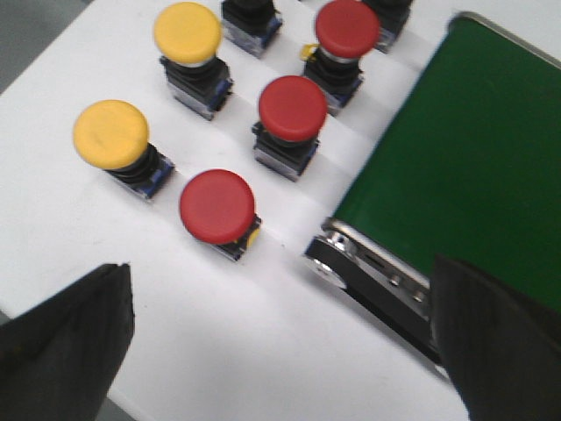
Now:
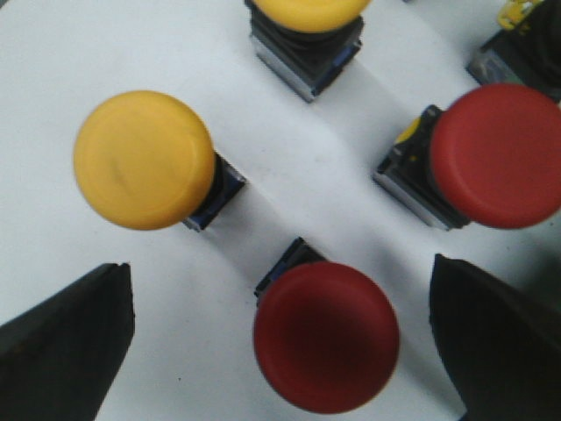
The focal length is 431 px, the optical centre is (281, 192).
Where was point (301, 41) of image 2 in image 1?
[193, 77]
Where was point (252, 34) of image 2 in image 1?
[168, 82]
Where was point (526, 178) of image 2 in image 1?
[303, 114]
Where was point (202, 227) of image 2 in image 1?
[149, 197]
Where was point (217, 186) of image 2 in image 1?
[155, 161]
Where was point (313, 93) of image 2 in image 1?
[208, 110]
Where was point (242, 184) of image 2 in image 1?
[173, 167]
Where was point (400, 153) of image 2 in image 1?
[258, 129]
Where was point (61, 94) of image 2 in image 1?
[49, 136]
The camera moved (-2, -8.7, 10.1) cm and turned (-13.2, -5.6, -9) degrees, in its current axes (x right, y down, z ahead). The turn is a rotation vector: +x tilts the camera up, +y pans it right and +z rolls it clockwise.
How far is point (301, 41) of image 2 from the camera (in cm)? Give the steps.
In image 1: (193, 77)
Lens distortion: small
Corrected for the turn = (193, 77) rotated by (13.2, 5.6, 9) degrees = (259, -46)
Shift in y = -46 − 41 = -87 px
Pixels from centre = -46 − 192 = -238 px
Depth = (focal length × move down − pixels from centre × move ahead) ÷ shift = (431 × (-8.7) − (-238) × 10.1) ÷ (-87) = (-3749.7 − (-2403.8)) ÷ (-87) = -1345.9 ÷ (-87) = 15.5 cm
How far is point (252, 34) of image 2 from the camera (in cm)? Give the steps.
In image 1: (168, 82)
Lens distortion: small
Corrected for the turn = (168, 82) rotated by (13.2, 5.6, 9) degrees = (231, -44)
Shift in y = -44 − 34 = -78 px
Pixels from centre = -44 − 192 = -236 px
Depth = (focal length × move down − pixels from centre × move ahead) ÷ shift = (431 × (-8.7) − (-236) × 10.1) ÷ (-78) = (-3749.7 − (-2383.6)) ÷ (-78) = -1366.1 ÷ (-78) = 17.5 cm
